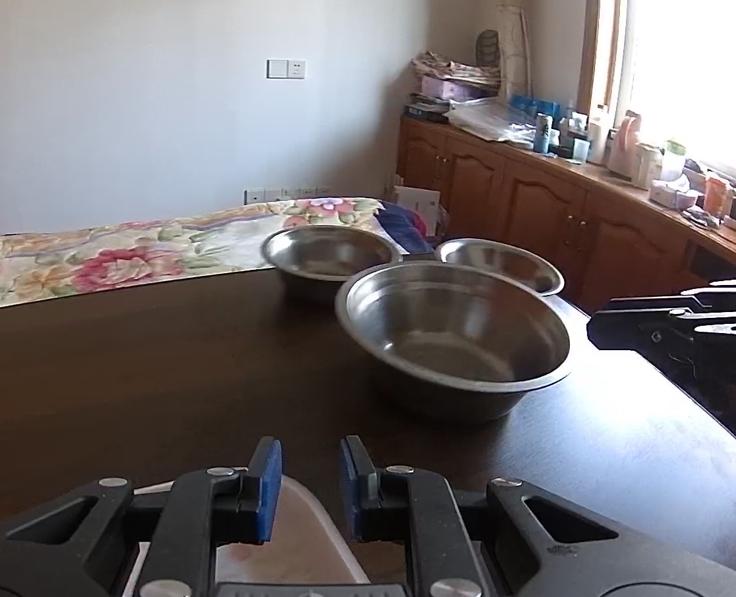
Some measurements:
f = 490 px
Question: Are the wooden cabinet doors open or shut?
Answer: The visible cabinet doors are shut.

Question: What depth would a depth sensor at the camera report for the point at [302, 544], in feet?
Answer: Estimated at 0.7 feet.

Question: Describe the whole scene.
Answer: Three shiny metal bowls sit on a dark table, with a floral cloth behind them and a pale rounded board or tray partly visible at the bottom. A black gripper with blue pads reaches in from the bottom edge, and another black mechanical part is at the right. In the background, a wooden cabinet under a bright window is cluttered with bottles, bags and other items.

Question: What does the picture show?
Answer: A robot gripper is held over a dark table with metal bowls in a room with a floral cloth, wooden cabinets and a window.

Question: For this image, determine the depth of point [695, 114]. [feet]
Answer: It's about 4.7 feet away.

Question: depth check: point [494, 195] vs point [552, 168], which is farther
Answer: Point [494, 195] lies farther out.

